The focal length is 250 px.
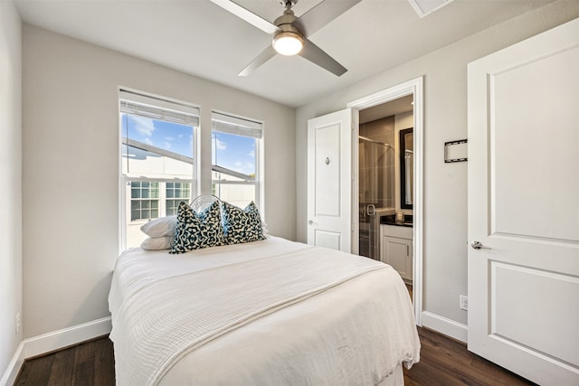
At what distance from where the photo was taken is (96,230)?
218cm

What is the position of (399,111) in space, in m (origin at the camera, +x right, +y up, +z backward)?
(1.76, 1.30, -3.92)

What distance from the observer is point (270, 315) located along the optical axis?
1030 mm

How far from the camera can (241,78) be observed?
9.16 feet

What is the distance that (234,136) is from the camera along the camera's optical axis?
3217 mm

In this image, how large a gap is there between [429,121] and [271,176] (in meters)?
2.02

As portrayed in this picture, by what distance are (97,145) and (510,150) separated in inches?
131

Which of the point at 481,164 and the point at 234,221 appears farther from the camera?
the point at 234,221

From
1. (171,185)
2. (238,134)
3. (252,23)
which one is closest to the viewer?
(252,23)

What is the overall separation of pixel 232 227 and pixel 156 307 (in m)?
1.36

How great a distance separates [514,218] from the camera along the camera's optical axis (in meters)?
1.73

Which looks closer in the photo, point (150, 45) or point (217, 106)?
point (150, 45)

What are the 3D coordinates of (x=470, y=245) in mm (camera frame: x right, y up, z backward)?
(1430, -414, -1934)

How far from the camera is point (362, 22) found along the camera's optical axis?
1.88 metres

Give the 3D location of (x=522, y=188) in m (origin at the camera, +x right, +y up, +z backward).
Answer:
(1.60, 0.03, -1.69)

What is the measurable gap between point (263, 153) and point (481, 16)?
2.52 metres

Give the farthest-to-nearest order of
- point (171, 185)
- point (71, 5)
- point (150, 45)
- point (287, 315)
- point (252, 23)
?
point (171, 185) > point (150, 45) > point (71, 5) > point (252, 23) > point (287, 315)

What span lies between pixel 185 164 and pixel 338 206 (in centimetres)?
189

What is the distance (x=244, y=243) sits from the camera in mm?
2404

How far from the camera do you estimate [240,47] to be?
218 centimetres

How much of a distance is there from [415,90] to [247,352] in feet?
8.59

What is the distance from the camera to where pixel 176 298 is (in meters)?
1.14

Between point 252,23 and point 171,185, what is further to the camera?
point 171,185
